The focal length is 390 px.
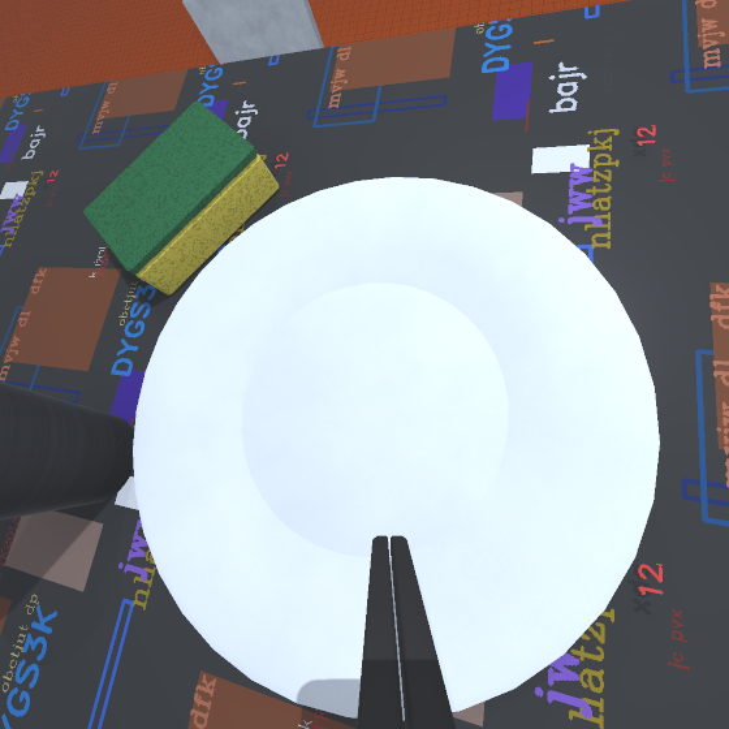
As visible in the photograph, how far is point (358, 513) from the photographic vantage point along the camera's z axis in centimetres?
17.1

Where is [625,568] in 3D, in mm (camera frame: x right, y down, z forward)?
(85, 66, 128)

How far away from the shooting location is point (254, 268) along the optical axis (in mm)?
207

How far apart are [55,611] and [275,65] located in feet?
1.151

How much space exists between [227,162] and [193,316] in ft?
0.277

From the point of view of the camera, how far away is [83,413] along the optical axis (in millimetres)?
192

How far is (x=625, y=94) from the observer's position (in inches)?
7.73

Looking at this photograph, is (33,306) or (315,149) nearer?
(315,149)

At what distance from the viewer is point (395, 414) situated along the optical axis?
17.9 centimetres

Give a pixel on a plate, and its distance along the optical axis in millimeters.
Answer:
[396, 423], 178 millimeters

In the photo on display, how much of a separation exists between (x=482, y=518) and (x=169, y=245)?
8.12 inches

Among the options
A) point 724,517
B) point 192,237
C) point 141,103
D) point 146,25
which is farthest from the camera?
point 146,25

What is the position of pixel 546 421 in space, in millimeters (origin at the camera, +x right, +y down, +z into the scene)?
(73, 23, 158)

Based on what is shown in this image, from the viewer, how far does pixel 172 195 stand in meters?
0.213

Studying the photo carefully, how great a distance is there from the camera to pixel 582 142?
19.5 cm

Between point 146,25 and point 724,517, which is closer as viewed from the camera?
point 724,517

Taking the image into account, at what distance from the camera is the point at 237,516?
0.181m

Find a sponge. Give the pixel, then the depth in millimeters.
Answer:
(181,198), 211 millimeters

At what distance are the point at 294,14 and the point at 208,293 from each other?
1.662 metres
